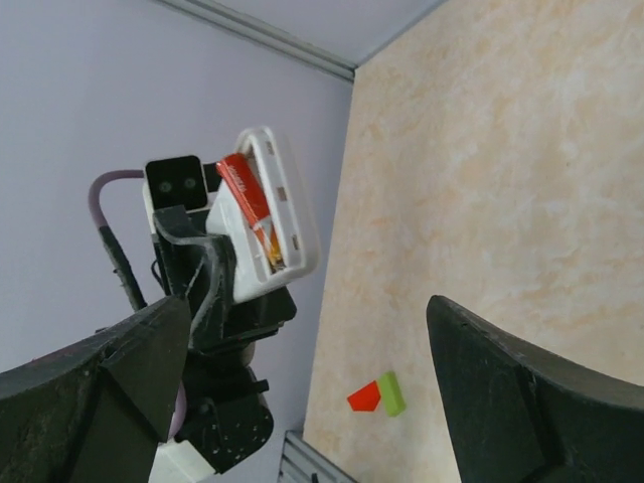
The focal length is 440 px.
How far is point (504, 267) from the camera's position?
1.504 ft

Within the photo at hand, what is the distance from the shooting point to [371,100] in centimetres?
78.6

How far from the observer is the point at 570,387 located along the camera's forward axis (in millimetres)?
73

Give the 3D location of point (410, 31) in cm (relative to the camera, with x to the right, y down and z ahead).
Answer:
(14.6, -34.7, 72.1)

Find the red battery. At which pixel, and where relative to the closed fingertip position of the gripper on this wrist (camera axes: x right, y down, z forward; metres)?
(245, 201), offset (-0.022, -0.036, 0.008)

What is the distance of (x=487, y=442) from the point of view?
0.10m

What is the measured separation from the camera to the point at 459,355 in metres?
0.12

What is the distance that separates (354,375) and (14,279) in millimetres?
522

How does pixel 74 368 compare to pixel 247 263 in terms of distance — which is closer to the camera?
pixel 74 368

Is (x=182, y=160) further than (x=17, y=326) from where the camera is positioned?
No

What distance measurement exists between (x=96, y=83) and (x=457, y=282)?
634 millimetres

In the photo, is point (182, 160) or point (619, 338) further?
point (619, 338)

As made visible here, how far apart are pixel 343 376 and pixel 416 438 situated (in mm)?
182

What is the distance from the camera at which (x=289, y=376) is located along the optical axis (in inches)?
32.22

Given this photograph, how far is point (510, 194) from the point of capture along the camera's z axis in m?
0.47

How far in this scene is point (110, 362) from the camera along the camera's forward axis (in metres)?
0.09

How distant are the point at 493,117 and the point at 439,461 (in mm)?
400

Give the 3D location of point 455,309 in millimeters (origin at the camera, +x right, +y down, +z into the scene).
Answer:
(38, 19, 124)
